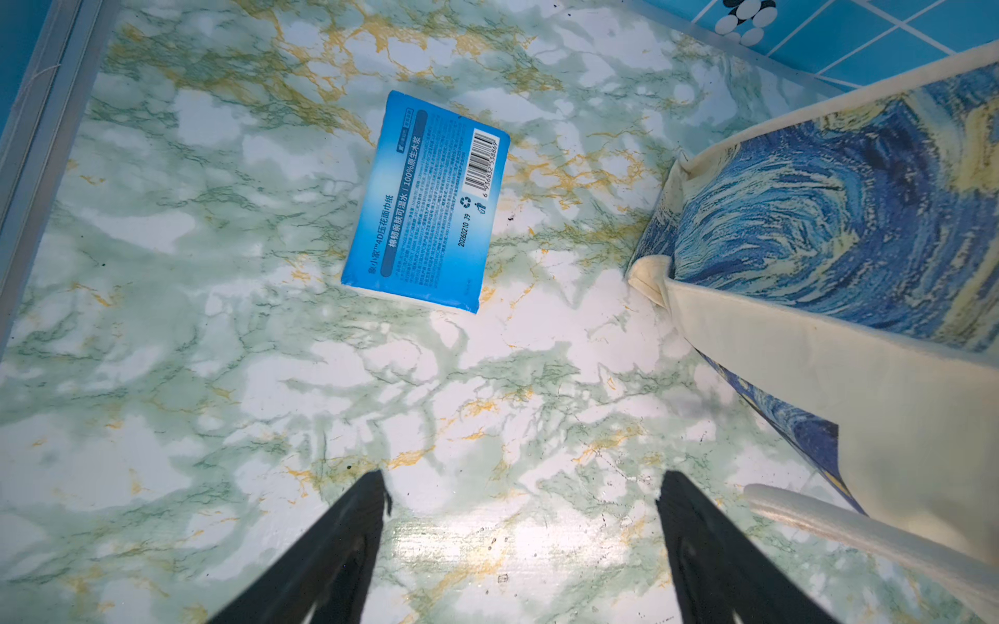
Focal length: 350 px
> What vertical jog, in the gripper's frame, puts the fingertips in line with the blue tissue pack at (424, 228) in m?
up 0.017
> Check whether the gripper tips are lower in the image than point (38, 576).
no
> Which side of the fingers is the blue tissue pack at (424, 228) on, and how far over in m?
left 0.062
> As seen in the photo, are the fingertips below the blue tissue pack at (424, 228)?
yes
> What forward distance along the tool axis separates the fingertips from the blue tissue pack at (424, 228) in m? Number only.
0.171
